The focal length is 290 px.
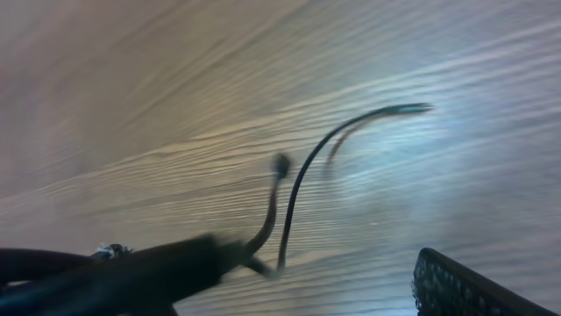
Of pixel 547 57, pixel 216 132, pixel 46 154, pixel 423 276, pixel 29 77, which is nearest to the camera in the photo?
pixel 423 276

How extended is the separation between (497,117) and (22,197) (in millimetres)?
857

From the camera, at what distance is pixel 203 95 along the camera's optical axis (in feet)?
1.288

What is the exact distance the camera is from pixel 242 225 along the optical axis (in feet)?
1.154

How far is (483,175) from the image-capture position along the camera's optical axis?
0.791ft

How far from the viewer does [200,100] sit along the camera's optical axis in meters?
0.396

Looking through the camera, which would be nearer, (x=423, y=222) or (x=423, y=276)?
(x=423, y=276)

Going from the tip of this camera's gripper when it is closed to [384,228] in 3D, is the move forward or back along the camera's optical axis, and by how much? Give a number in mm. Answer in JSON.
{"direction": "forward", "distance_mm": 181}

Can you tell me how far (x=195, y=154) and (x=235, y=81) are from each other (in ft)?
0.375

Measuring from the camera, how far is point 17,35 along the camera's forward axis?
68.2cm

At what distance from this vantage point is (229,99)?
0.372 m

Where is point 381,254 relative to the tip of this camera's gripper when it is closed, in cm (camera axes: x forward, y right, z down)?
(18.1, 10.1, 6.0)

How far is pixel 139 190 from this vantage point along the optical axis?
1.459 feet

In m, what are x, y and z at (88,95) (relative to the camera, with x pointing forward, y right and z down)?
(0.527, -0.353, -0.114)

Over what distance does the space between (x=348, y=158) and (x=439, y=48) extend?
13.2 cm

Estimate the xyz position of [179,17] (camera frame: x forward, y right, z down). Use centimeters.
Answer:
(42.5, -14.8, -20.8)

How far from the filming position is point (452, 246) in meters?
0.248

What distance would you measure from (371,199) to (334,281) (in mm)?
94

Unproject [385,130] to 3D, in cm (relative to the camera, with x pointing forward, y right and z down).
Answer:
(28.0, 10.6, -2.6)

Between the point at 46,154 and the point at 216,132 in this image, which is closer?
the point at 216,132

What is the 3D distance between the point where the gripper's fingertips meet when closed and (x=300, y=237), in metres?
0.229

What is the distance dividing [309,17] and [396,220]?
24.0 centimetres

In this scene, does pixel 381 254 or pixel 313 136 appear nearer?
pixel 381 254

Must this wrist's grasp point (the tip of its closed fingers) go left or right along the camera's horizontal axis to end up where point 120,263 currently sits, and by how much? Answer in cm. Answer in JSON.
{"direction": "left", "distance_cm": 4.7}

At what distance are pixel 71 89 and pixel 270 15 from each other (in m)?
0.450

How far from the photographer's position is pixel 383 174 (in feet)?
0.915

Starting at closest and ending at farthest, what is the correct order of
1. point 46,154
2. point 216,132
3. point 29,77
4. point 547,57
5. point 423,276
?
point 423,276
point 547,57
point 216,132
point 46,154
point 29,77
